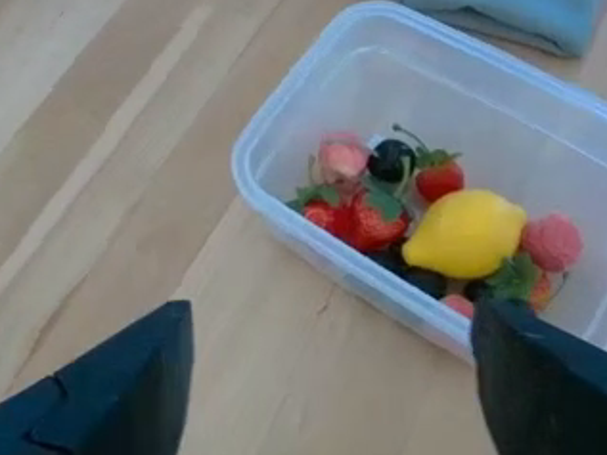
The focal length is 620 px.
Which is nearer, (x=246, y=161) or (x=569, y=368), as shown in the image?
(x=569, y=368)

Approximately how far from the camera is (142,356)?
7.8cm

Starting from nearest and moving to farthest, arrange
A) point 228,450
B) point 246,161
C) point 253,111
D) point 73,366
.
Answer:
point 73,366
point 246,161
point 228,450
point 253,111

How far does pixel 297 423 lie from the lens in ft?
0.999

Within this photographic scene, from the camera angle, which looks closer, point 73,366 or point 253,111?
point 73,366

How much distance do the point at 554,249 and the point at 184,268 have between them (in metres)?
0.190

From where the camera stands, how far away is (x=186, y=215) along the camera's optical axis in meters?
0.347

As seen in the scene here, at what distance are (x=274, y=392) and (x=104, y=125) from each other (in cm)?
19.0

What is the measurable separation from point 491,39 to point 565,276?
0.522 feet

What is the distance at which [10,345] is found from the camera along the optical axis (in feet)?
1.047

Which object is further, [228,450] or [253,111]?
[253,111]

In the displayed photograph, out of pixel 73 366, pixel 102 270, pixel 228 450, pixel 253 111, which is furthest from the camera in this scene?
pixel 253 111

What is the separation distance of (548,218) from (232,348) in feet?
0.572

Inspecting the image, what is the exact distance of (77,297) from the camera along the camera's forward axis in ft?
1.079

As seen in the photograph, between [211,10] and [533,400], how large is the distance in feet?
1.221

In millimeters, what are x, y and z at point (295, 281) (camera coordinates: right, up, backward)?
(-5, -29, -332)

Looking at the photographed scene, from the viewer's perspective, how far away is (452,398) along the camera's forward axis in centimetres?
31.0

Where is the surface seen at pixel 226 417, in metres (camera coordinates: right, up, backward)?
(-0.039, -0.094, -0.306)

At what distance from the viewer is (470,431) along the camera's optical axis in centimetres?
30.4

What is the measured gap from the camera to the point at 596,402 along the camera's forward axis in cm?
7.2

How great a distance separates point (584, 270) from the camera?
33.2 centimetres

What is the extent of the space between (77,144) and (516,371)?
13.02 inches

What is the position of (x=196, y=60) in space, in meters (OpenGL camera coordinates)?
(-0.068, 0.106, -0.388)
